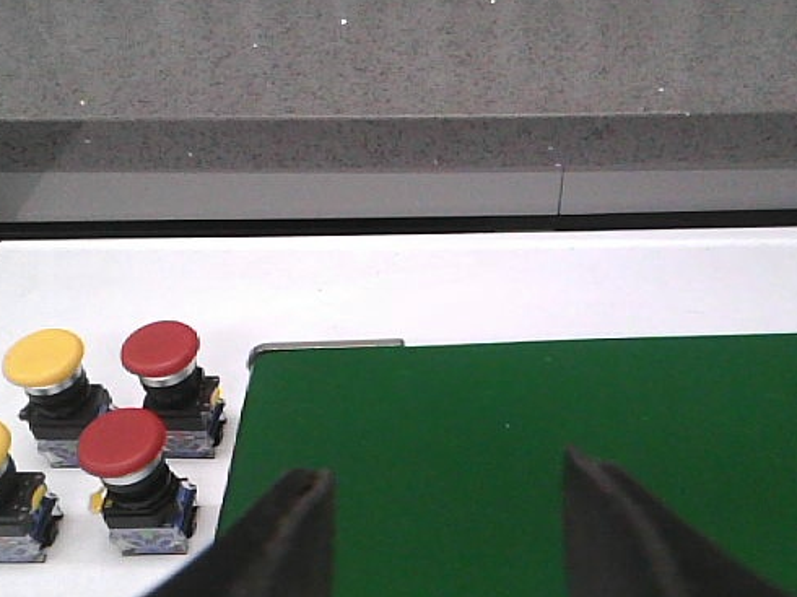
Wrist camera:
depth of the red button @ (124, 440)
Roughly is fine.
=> Roughly 14 inches from the viewpoint.
